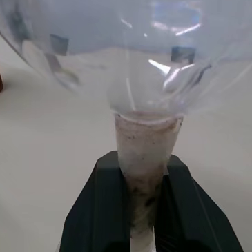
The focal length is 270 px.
### What depth would a depth sensor at the camera report for point (164,138)? Roughly is fine. Don't use digits.
Sixty-four millimetres.

### How much distance separates the camera from point (97,39)? Roughly is fine. Don't use digits.
Sixty-four millimetres.

### Could you check if point (118,184) is closer to the camera than 110 millimetres? Reply YES or NO.
YES.

### Is the camera more than 32 millimetres away from point (142,207)? Reply YES or NO.
YES.

